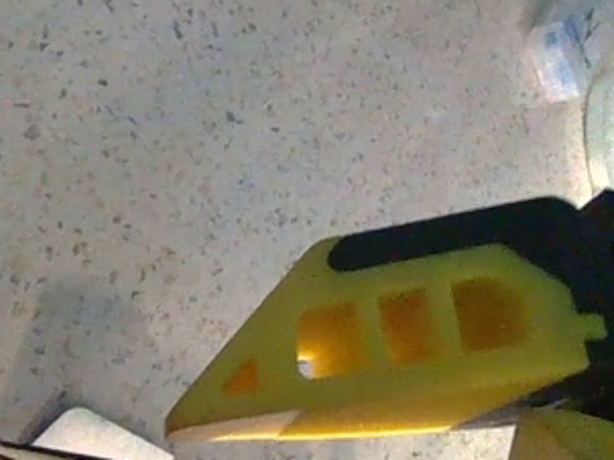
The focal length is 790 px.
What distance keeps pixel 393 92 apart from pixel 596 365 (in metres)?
0.216

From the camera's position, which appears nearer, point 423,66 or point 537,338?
point 537,338

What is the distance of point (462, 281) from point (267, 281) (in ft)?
0.446

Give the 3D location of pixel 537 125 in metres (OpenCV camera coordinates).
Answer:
(0.120, -0.055, 0.423)

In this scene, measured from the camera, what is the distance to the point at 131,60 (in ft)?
0.718

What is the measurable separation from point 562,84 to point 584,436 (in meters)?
0.372

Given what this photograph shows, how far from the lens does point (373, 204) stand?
30.1 cm

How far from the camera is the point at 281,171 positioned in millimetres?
264

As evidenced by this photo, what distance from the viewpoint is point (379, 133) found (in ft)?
1.017

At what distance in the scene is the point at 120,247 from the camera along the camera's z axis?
0.689ft

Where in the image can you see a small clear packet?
(572, 49)

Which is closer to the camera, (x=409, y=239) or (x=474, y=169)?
(x=409, y=239)

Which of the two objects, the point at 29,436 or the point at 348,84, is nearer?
the point at 29,436

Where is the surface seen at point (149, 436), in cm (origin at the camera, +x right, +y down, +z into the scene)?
(-4.2, 5.4, 21.1)

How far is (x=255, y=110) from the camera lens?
25.6 cm

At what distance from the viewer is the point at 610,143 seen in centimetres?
47.4

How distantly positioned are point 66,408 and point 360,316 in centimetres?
10.2

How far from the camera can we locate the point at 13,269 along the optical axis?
185 millimetres
